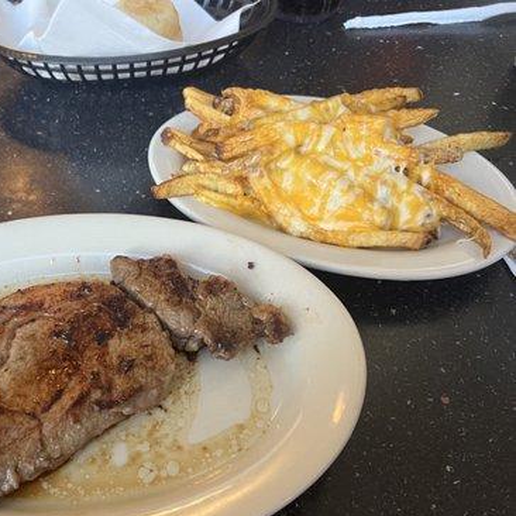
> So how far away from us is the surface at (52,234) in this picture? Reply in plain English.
From the viewpoint of this photo, the surface at (52,234) is 65.6 cm away.
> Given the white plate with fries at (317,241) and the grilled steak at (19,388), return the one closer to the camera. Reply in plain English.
Comparing the white plate with fries at (317,241) with the grilled steak at (19,388), the nearer to the camera is the grilled steak.
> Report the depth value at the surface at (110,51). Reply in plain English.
The camera is separated from the surface at (110,51) by 76.9 cm.
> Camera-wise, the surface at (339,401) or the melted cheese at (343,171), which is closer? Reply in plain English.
Of the surface at (339,401) and the melted cheese at (343,171), the camera is closer to the surface at (339,401).
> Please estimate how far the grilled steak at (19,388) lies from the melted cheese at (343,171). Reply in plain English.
The segment joining the grilled steak at (19,388) and the melted cheese at (343,171) has a length of 25.3 cm.
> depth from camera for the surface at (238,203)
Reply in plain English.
The range from the camera to the surface at (238,203) is 66.4 cm.
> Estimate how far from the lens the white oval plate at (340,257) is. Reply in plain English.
The camera depth at the white oval plate at (340,257) is 63.3 cm.
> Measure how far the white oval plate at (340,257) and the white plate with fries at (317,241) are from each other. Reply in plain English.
distance from the white oval plate at (340,257) to the white plate with fries at (317,241) is roughly 2.1 cm
